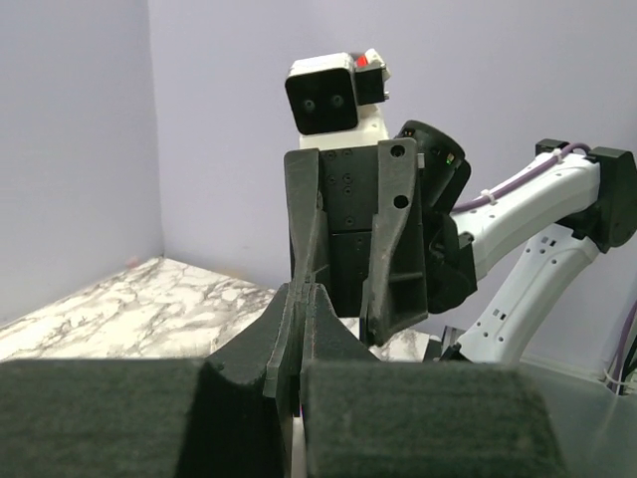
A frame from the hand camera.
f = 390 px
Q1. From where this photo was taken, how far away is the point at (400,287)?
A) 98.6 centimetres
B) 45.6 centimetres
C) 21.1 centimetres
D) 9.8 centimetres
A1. C)

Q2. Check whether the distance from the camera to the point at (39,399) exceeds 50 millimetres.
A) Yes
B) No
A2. B)

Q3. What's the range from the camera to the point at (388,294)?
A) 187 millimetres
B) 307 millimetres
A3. A)

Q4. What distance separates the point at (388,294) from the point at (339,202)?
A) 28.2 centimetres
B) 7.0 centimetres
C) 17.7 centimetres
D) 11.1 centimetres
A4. B)

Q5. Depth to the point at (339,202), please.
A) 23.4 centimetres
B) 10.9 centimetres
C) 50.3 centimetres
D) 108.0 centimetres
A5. A)

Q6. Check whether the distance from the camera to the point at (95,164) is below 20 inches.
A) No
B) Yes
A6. A)

